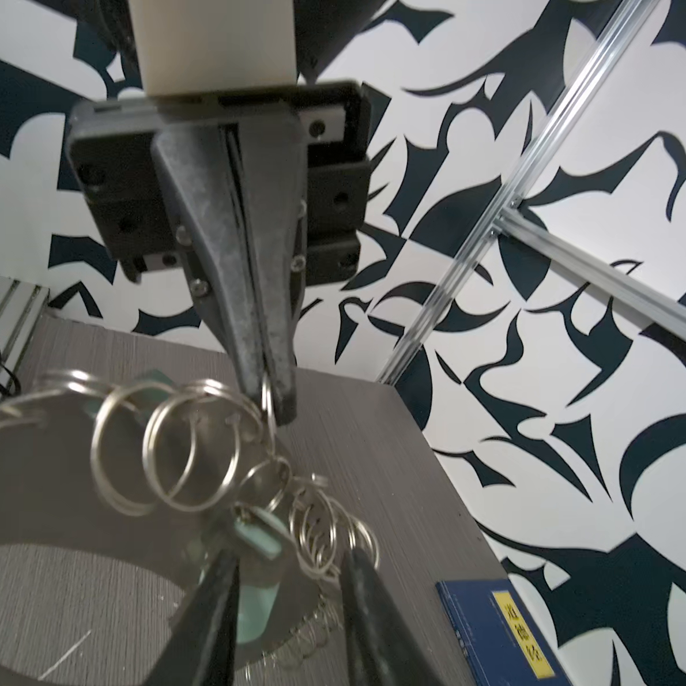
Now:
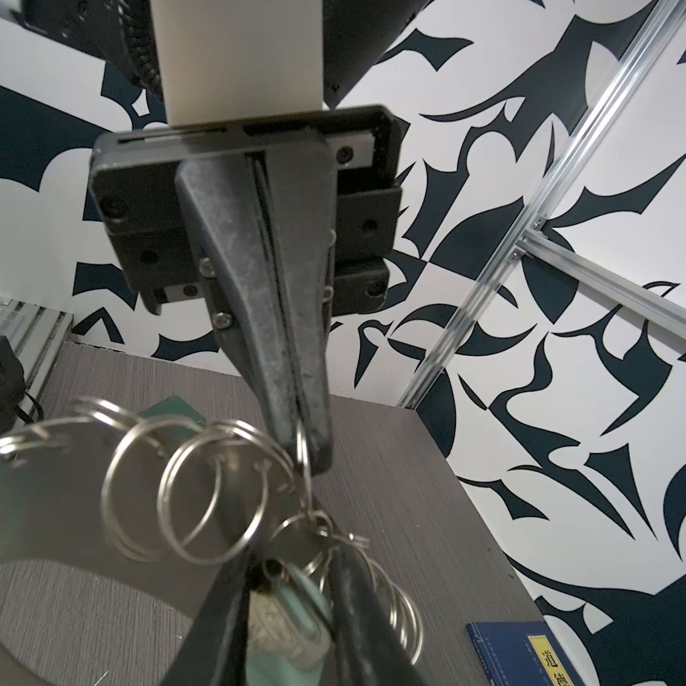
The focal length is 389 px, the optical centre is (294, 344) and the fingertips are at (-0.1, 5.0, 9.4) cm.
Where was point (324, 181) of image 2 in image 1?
[293, 152]
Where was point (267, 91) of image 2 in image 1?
[241, 62]
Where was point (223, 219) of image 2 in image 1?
[197, 187]
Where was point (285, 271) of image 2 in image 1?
[255, 238]
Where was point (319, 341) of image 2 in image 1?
[285, 303]
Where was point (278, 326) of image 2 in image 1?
[247, 289]
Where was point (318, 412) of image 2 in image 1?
[283, 366]
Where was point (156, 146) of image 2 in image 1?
[132, 115]
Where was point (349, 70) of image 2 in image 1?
[329, 42]
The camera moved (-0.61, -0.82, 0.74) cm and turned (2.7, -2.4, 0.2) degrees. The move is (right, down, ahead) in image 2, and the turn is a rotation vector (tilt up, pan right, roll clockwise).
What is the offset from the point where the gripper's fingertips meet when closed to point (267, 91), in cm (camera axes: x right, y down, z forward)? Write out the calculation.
In image 1: (241, 62)
Lens distortion: small
Without the rotation = (241, 62) rotated by (-2.7, 2.4, -0.2) degrees = (258, 90)
Disparity in x = 258 - 267 = -9 px, too small to triangulate
Depth by eye ≈ 12.2 cm
Right of the camera ≈ -0.8 cm
Down from the camera ≈ -7.5 cm
Offset = (right, down, depth) - fingertips = (-0.8, -7.5, 12.2) - (-0.1, 5.0, 9.4) = (-0.7, -12.5, 2.8) cm
If I closed now, would that point be between the fingertips? no
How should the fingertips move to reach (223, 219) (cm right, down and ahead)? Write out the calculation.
In image 1: (197, 187)
Lens distortion: small, but non-square pixels can throw off triangulation
Depth by eye ≈ 10.2 cm
Right of the camera ≈ -1.9 cm
Down from the camera ≈ -3.1 cm
Offset = (right, down, depth) - fingertips = (-1.9, -3.1, 10.2) - (-0.1, 5.0, 9.4) = (-1.8, -8.1, 0.8) cm
If I closed now, would that point be between the fingertips? no
